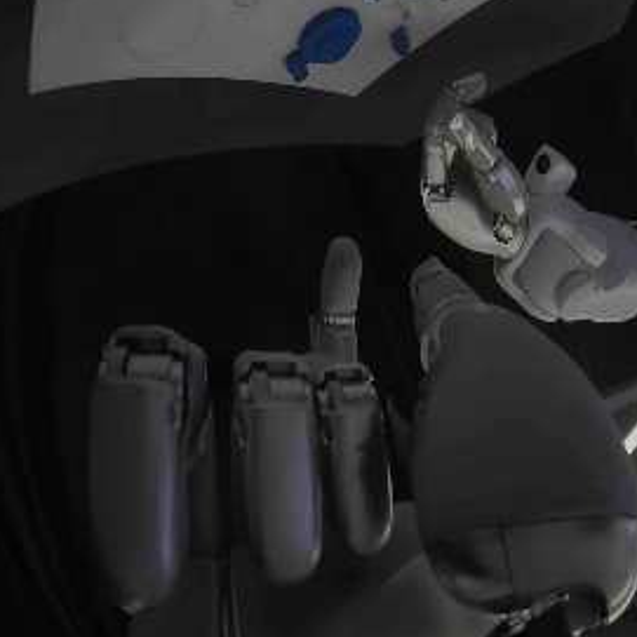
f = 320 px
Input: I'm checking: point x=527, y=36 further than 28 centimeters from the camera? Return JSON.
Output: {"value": true}
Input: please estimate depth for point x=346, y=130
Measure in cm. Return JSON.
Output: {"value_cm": 54.8}
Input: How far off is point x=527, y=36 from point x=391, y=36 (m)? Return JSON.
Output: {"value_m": 0.284}
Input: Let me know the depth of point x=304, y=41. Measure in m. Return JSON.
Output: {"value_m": 0.251}
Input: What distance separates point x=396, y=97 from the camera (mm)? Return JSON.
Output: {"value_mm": 482}
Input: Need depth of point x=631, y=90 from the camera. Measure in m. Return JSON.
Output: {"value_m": 0.650}
